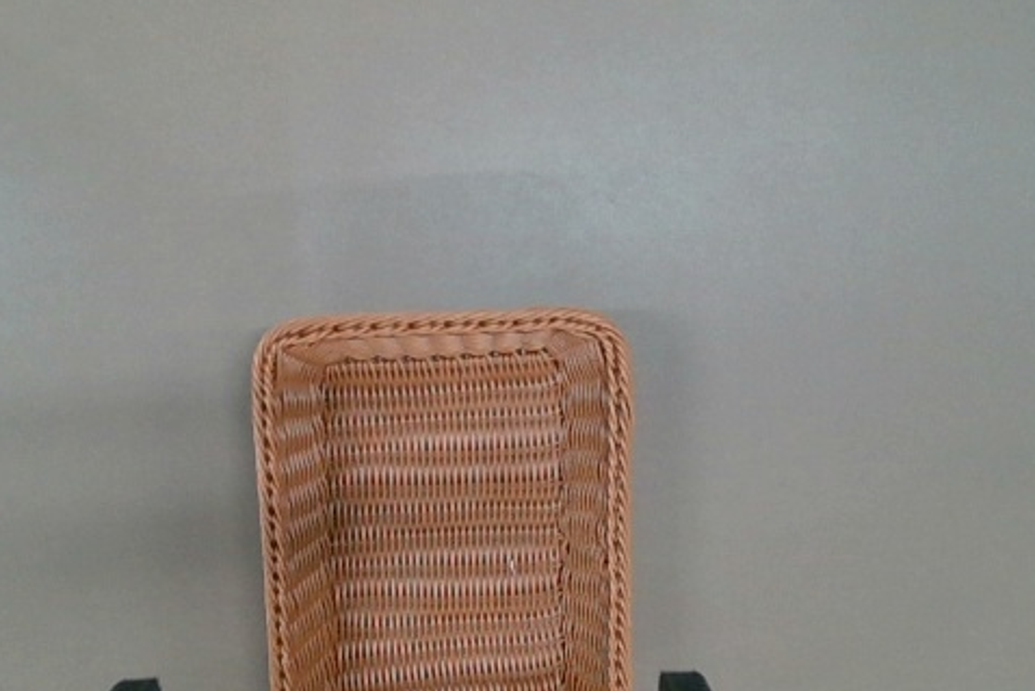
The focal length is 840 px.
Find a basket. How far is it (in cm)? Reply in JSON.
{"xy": [442, 451], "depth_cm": 60.1}
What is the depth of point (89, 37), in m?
0.56
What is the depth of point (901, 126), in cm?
57.7
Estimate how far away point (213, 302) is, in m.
0.59
